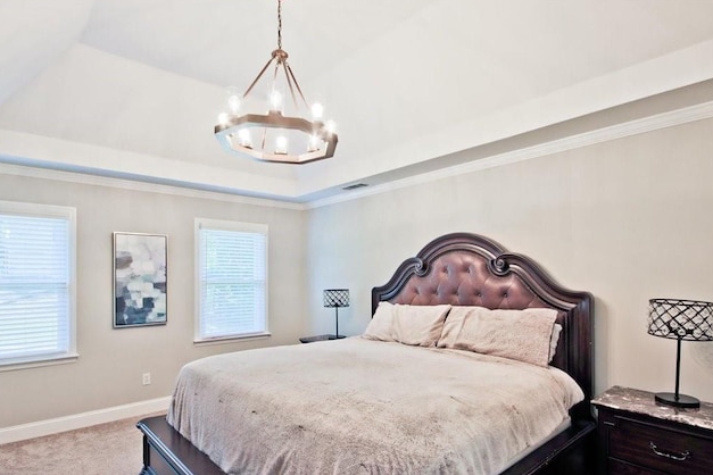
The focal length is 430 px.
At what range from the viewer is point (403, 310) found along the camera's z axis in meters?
3.94

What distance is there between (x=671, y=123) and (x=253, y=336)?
4.67 meters

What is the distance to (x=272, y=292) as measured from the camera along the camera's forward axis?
5632 millimetres

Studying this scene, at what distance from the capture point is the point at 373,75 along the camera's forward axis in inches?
142

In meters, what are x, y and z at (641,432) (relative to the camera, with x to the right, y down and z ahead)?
(1.55, 1.06, 2.34)

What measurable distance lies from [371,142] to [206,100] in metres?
1.63

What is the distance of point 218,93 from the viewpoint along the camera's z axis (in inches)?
160

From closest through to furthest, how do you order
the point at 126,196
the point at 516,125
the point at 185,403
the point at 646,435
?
the point at 646,435 → the point at 185,403 → the point at 516,125 → the point at 126,196

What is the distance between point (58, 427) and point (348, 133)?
388 cm

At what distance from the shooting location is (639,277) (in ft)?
9.52

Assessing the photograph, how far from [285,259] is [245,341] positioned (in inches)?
46.3

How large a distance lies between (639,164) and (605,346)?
1.28 m

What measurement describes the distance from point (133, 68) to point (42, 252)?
194 centimetres

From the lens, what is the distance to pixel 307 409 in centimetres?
195

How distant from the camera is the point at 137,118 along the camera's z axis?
399 centimetres

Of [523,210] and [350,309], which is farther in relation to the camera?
[350,309]

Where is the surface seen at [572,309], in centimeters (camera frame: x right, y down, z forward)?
(156, 52, 311)

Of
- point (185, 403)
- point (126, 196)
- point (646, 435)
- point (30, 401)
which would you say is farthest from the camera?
point (126, 196)

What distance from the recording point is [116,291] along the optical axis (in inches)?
173

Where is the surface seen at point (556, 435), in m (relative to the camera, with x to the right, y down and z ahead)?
(1.18, 1.17, 2.54)

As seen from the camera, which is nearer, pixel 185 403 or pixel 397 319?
pixel 185 403

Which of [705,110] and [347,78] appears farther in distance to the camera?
[347,78]

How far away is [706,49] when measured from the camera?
2383 mm
